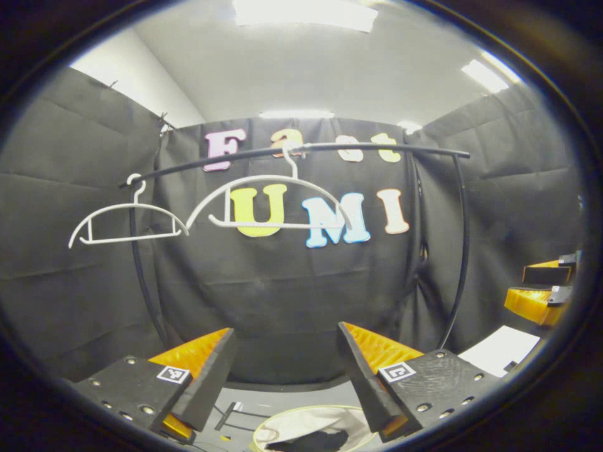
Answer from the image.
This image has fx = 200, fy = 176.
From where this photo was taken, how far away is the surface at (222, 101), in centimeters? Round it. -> 245 cm
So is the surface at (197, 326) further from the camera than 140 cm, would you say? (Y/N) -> N
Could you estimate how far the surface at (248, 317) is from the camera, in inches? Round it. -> 37 in
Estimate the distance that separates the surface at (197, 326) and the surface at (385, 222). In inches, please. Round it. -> 51 in
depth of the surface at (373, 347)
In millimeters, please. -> 117 mm
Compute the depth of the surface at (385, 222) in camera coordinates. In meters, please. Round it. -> 1.12 m
